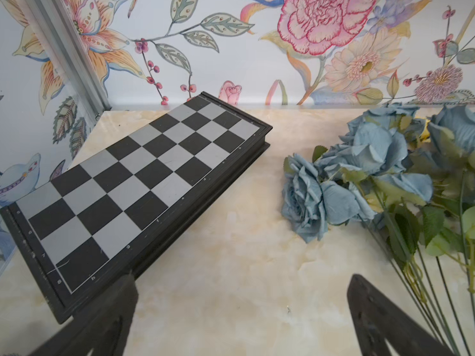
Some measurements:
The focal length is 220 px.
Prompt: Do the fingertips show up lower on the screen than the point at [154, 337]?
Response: no

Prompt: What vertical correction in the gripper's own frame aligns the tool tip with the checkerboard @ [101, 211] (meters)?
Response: down by 0.063 m

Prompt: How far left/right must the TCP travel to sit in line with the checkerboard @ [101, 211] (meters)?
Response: left by 0.157 m

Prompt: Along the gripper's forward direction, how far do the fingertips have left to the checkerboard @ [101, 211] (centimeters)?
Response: 13.1 cm

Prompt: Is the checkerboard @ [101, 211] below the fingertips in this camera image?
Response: no

